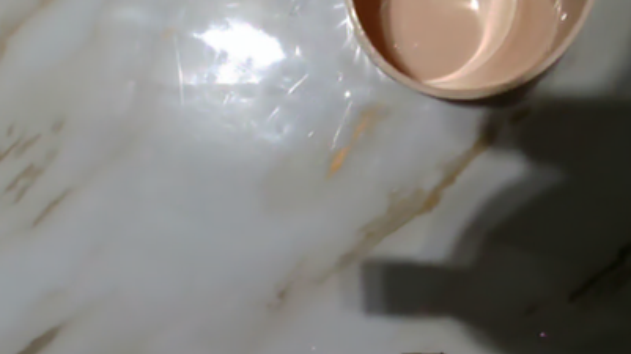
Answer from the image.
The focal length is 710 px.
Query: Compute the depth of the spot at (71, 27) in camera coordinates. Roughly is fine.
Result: 34 cm
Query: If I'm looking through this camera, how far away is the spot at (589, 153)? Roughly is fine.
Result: 34 cm
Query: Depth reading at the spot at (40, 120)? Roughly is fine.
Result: 35 cm
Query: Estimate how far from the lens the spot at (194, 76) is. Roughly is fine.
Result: 35 cm
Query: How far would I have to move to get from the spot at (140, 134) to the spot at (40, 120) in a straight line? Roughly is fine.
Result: 5 cm
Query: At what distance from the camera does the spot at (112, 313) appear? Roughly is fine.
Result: 36 cm
